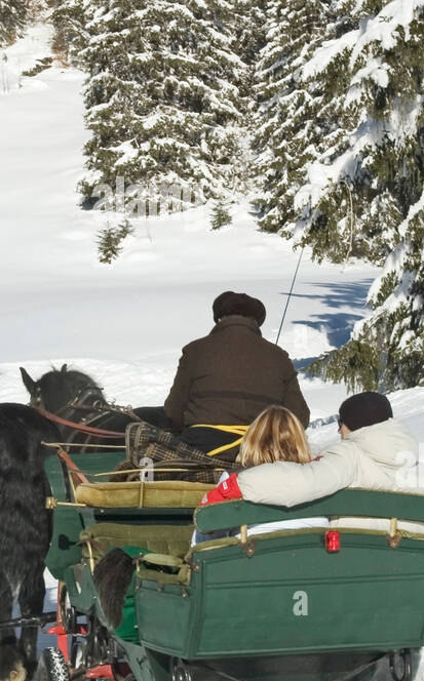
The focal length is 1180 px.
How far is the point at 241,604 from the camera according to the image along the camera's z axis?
4907 millimetres

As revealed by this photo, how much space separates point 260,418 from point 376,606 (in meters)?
0.92

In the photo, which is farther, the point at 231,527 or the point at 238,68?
the point at 238,68

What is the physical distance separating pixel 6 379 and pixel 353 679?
588 inches

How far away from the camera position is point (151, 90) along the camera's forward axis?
38.5 metres

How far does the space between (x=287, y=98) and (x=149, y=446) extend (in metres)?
28.9

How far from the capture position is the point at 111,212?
3911 cm

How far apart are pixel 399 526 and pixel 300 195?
30.0 ft

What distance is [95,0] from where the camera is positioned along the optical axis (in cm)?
4145

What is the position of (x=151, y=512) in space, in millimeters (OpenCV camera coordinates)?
(-327, 917, 6422)

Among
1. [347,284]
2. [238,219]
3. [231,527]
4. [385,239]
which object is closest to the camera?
[231,527]

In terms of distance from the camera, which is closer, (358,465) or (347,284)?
(358,465)

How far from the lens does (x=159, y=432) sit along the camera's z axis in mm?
6325

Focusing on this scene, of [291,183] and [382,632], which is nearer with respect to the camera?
[382,632]

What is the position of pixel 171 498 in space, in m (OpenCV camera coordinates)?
(-0.21, 0.81, 6.15)

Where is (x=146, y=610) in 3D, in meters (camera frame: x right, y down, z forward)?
(-0.30, 1.21, 5.41)

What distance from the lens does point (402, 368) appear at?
14.1 metres

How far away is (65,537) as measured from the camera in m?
7.11

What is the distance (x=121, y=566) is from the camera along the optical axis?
5900 millimetres

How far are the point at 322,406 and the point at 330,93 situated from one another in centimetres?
463

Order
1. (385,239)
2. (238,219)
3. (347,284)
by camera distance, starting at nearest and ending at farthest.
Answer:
1. (385,239)
2. (347,284)
3. (238,219)

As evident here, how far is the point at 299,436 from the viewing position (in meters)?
5.26

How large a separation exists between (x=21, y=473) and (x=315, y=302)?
19193 mm
